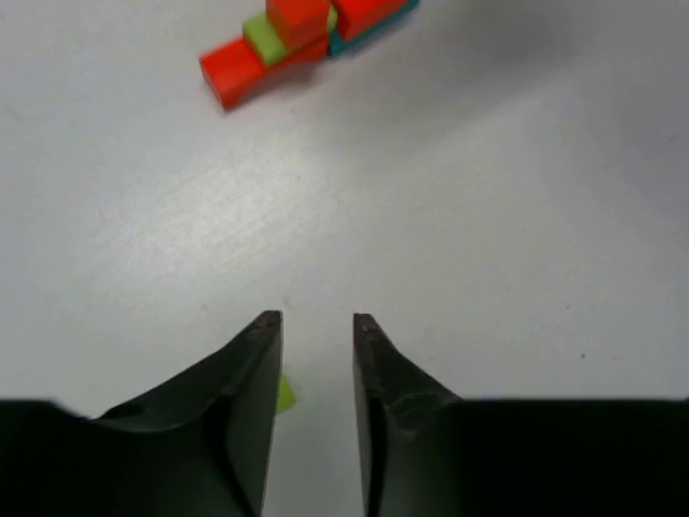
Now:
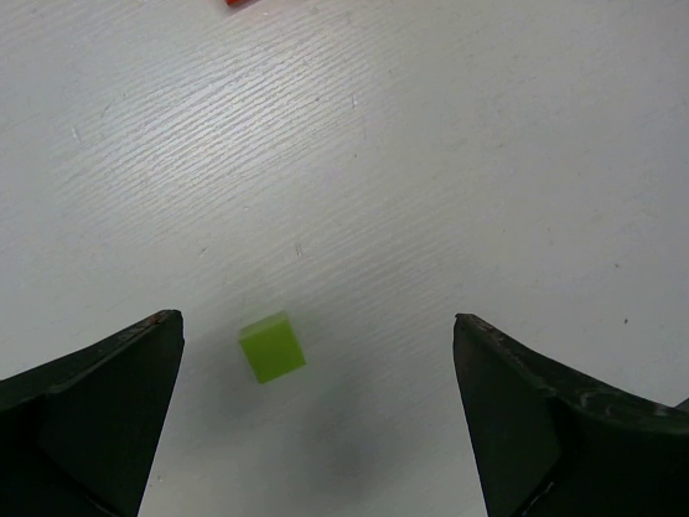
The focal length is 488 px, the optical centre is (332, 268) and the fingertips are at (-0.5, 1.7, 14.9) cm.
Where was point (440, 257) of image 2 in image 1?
[410, 307]
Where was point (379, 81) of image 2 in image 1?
[349, 162]
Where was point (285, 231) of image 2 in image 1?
[275, 287]
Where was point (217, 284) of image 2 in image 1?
[218, 335]
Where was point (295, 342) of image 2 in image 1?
[290, 385]
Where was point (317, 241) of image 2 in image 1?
[303, 295]
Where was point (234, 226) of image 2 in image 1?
[232, 284]
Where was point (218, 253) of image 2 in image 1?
[218, 307]
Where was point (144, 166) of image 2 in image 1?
[155, 237]
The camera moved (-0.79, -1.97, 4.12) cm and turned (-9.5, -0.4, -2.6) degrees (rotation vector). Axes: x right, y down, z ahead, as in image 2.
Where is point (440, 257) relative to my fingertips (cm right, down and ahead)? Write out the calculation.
Match in image 1: (410, 307)
Lens distortion: small
Without the rotation = (410, 307) rotated by (9.5, 0.4, 2.6) degrees = (413, 230)
Shift in x = 413 - 440 = -27 px
Pixels from centre = 413 - 332 = 81 px
Depth = (focal length * move right - pixels from centre * move ahead) / shift = (488 * (-0.79) - 81 * 4.12) / (-27) = (-385.52 - 333.72) / (-27) = -719.24 / (-27) = 26.6 cm
Right of the camera = (x - centre x) * depth / focal length = (440 - 332) * 26.6 / 488 = 5.9 cm
Down from the camera = (y - centre y) * depth / focal length = (257 - 268) * 26.6 / 488 = -0.6 cm
Offset = (right, down, depth) - fingertips = (5.9, -0.6, 26.6) - (-0.5, 1.7, 14.9) = (6.4, -2.3, 11.7) cm
Between the fingers? no
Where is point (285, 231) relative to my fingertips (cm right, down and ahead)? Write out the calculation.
Match in image 1: (275, 287)
Lens distortion: small
Without the rotation = (275, 287) rotated by (9.5, 0.4, 2.6) degrees = (279, 203)
Shift in y = 203 - 231 = -28 px
Pixels from centre = 203 - 268 = -65 px
Depth = (focal length * move down - pixels from centre * move ahead) / shift = (488 * (-1.97) - (-65) * 4.12) / (-28) = (-961.36 - (-267.8)) / (-28) = -693.56 / (-28) = 24.8 cm
Right of the camera = (x - centre x) * depth / focal length = (285 - 332) * 24.8 / 488 = -2.4 cm
Down from the camera = (y - centre y) * depth / focal length = (231 - 268) * 24.8 / 488 = -1.9 cm
Offset = (right, down, depth) - fingertips = (-2.4, -1.9, 24.8) - (-0.5, 1.7, 14.9) = (-1.9, -3.6, 9.9) cm
Between the fingers? no
